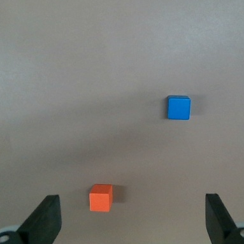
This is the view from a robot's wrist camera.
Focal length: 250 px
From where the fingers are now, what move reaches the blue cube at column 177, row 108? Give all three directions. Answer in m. right by 0.080; up by 0.015; forward by 0.402
